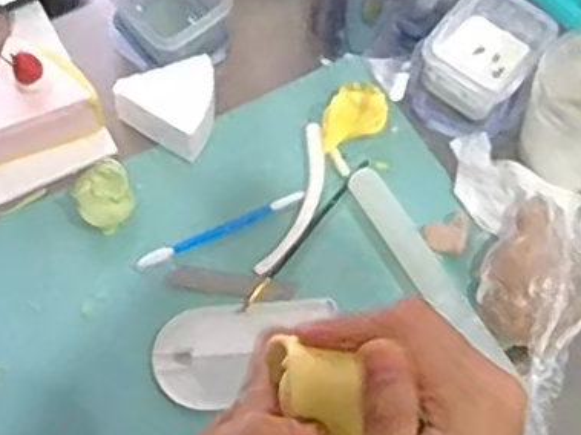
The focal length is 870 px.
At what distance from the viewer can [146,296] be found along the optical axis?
2.221 feet

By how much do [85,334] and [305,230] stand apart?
19.5cm

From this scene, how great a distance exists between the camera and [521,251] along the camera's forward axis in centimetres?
65.4

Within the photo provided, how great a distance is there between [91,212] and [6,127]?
9.6 centimetres

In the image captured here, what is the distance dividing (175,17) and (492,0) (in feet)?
0.90

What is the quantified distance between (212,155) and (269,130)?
0.179ft

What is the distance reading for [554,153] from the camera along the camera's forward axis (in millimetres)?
699

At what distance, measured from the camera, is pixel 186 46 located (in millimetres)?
746

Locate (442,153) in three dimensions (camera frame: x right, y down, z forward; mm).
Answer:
(127, -54, 748)

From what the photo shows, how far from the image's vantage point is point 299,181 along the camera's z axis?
0.73 metres

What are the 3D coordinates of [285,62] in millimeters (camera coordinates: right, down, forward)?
(-6, -157, 883)

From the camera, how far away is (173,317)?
0.67m

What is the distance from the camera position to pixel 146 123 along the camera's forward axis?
2.379ft

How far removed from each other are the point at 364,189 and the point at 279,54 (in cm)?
22.0

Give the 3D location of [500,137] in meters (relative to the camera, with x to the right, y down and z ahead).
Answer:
(0.180, -0.069, 0.769)

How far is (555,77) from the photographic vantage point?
0.70 metres

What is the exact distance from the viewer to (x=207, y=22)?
28.97 inches

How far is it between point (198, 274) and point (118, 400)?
0.384ft
